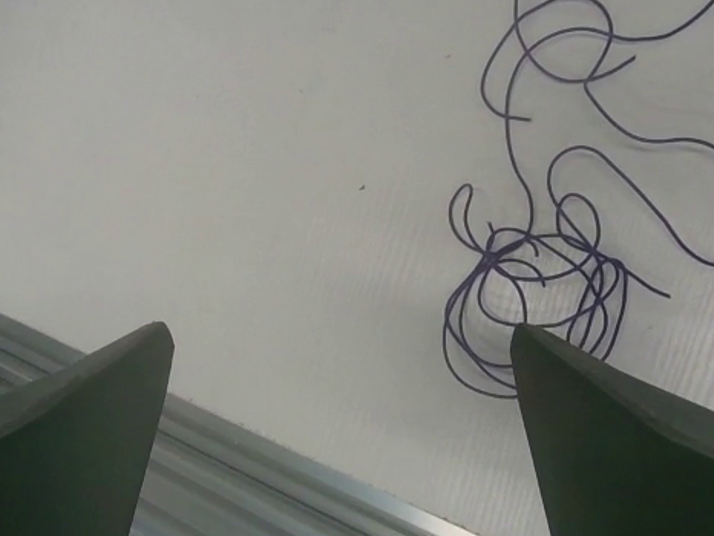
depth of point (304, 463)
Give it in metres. approximately 0.376 m
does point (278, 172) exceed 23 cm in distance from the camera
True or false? true
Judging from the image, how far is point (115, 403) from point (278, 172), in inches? approximately 11.7 in
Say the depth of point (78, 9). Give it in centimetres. approximately 48.6 cm
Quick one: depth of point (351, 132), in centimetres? approximately 37.9 cm
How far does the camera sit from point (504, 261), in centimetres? approximately 33.5 cm
